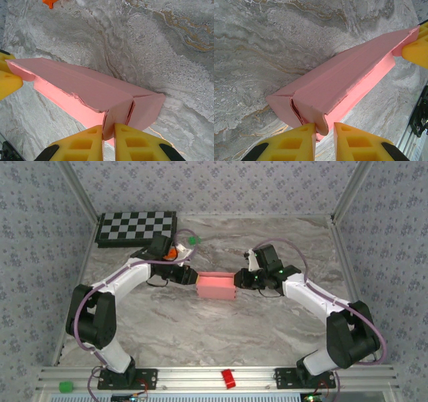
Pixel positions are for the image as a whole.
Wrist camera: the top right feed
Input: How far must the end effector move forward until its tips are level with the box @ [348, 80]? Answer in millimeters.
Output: ~14 mm
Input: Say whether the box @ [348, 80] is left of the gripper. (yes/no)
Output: no
